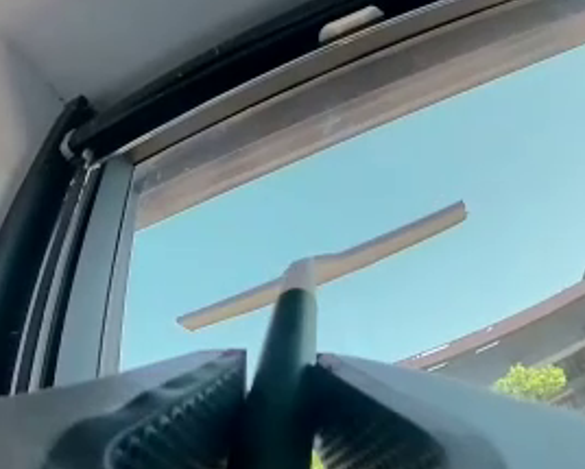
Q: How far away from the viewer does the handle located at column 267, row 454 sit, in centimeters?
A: 9.1cm.
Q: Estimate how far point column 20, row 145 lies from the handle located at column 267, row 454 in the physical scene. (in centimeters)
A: 48.3cm.
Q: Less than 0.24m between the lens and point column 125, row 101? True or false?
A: False.
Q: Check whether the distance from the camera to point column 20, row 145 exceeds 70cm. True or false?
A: False.
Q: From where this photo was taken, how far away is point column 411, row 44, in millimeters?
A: 398mm.
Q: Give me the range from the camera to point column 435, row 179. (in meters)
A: 0.317m.
